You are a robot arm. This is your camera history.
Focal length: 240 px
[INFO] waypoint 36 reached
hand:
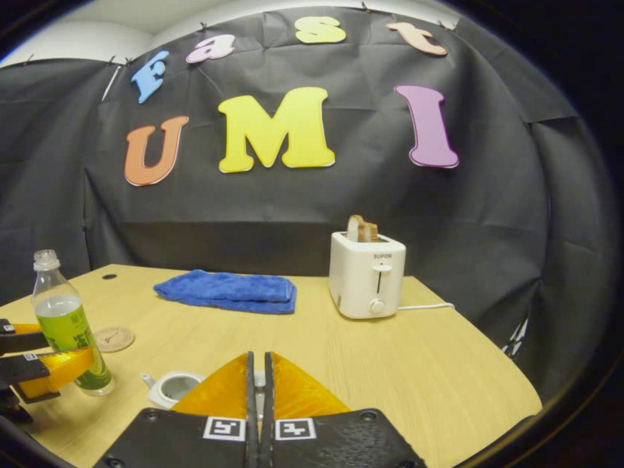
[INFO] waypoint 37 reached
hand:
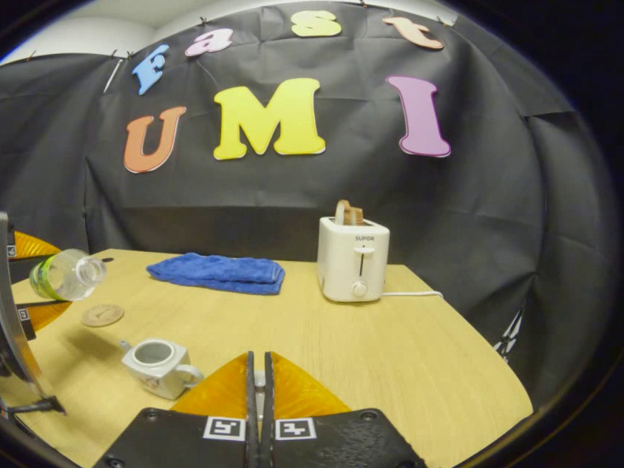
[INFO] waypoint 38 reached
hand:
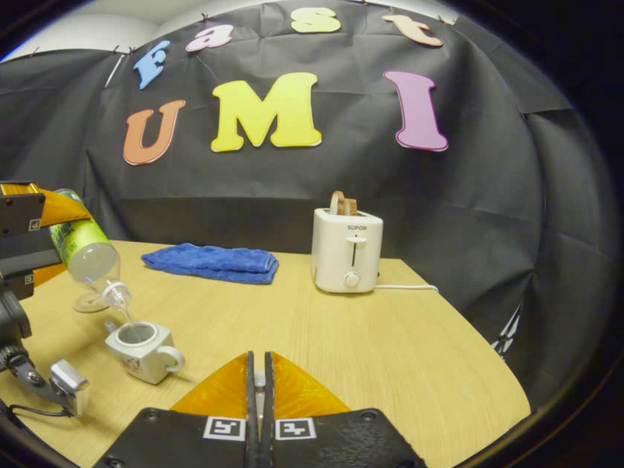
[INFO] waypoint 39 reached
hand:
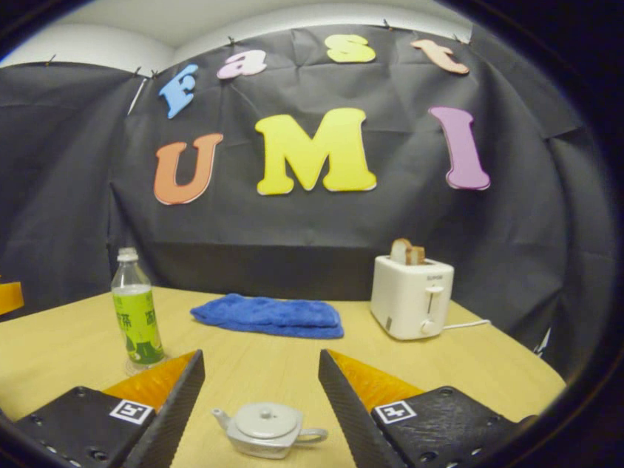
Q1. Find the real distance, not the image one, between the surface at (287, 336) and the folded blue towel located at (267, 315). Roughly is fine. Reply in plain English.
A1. Roughly 9 centimetres in a straight line.

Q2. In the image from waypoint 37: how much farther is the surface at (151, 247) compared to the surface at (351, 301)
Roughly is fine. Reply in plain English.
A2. About 29 centimetres.

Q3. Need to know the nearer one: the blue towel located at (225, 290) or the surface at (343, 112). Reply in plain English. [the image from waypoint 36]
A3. The blue towel located at (225, 290) is closer to the camera.

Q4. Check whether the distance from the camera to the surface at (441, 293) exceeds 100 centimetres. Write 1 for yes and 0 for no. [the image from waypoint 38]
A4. 0

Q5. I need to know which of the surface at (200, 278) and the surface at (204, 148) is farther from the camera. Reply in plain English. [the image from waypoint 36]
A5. My answer is the surface at (204, 148).

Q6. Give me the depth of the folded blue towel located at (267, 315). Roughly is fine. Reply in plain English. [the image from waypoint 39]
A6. I'd estimate 50 centimetres.

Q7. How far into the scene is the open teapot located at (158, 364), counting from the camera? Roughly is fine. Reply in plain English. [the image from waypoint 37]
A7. That's 15 centimetres.

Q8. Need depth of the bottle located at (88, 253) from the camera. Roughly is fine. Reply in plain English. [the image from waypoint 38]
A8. It's roughly 15 centimetres from the lens.

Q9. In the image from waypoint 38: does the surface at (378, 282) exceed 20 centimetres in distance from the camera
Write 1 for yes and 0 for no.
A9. 1

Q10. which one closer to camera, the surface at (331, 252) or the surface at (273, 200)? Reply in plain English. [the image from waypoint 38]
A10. The surface at (331, 252) is closer to the camera.

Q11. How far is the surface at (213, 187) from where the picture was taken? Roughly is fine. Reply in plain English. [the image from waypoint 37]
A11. Maybe 69 centimetres.

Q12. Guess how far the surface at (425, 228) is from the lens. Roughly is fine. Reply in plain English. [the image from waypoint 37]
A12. 63 centimetres, roughly.

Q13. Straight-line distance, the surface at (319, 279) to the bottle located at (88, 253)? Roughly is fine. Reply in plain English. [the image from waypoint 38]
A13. It's about 40 centimetres.

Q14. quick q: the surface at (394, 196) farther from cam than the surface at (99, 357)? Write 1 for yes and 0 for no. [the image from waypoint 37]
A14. 1

